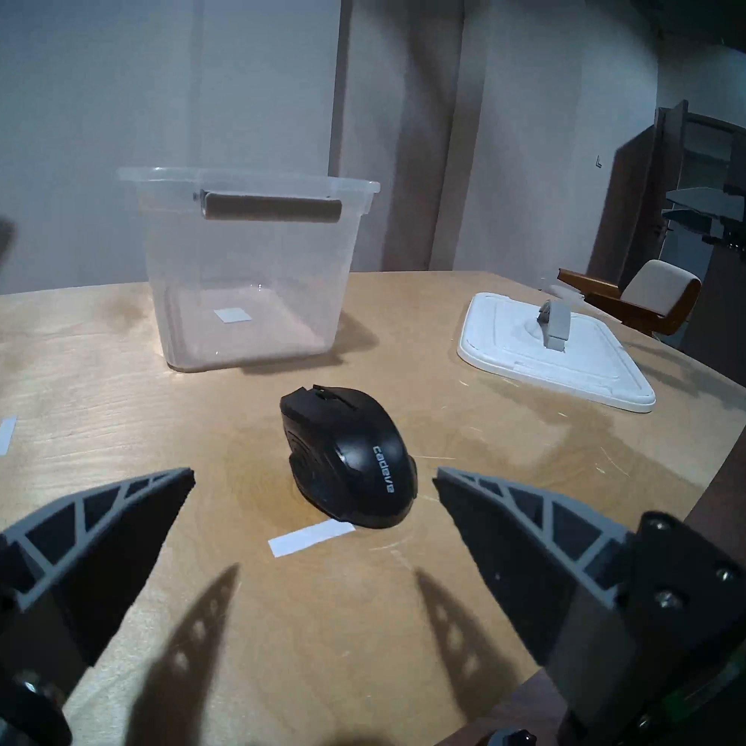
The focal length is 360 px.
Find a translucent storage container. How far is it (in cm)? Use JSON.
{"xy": [247, 252], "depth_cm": 27.8}
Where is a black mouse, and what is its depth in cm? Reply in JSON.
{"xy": [350, 462], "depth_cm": 18.9}
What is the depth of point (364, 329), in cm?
43.8
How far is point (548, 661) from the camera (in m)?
0.063
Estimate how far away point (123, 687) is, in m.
0.110
